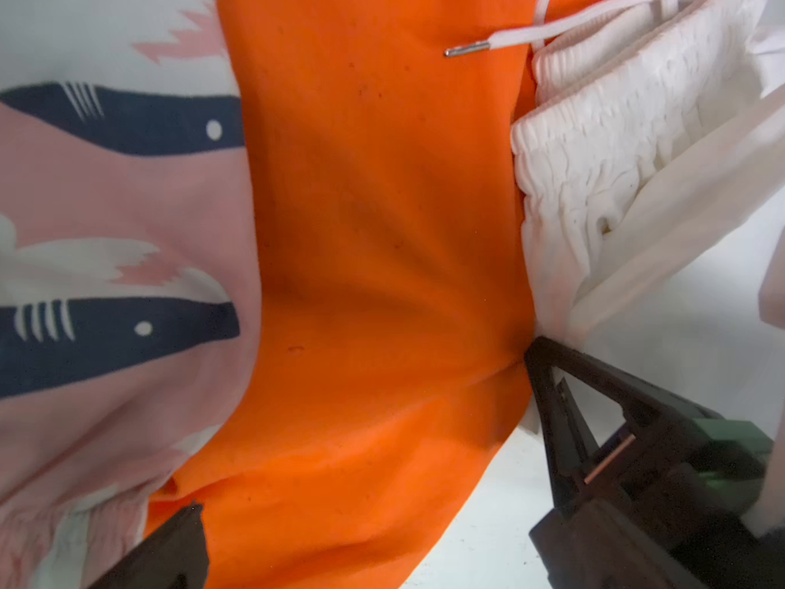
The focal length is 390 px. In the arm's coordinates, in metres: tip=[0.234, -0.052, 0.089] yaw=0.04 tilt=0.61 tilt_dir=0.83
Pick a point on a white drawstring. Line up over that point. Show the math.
White drawstring: pixel (558, 27)
Spot straight below the gripper: (332, 438)
Error right in the picture ~ 0.099 m
Error up in the picture ~ 0.159 m
Picture right, in the arm's axes = (cos(yaw), sin(yaw)) = (cos(0.04), sin(0.04)) = (0.999, 0.040)
Picture up, in the arm's axes = (-sin(yaw), cos(yaw)) = (-0.040, 0.999)
Move = error right * picture right + error up * picture up = 0.099 * (0.999, 0.040) + 0.159 * (-0.040, 0.999) = (0.093, 0.163) m
New position = tip + move = (0.234, -0.052) + (0.093, 0.163) = (0.327, 0.111) m
Length of the move = sqrt(0.093**2 + 0.163**2) = 0.188 m
Lined up before moving (within 0.02 m)? 0.188 >= 0.02, so no
